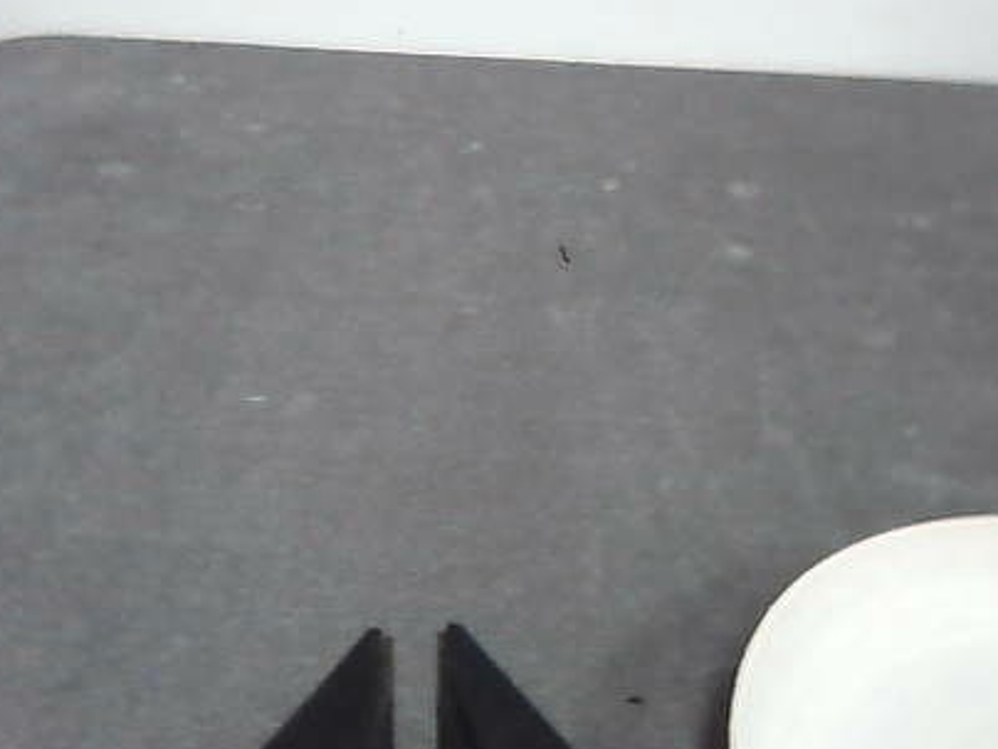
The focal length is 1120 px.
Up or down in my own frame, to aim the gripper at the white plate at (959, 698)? down
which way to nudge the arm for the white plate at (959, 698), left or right right
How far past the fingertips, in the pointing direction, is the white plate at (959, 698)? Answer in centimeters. approximately 13.0 cm
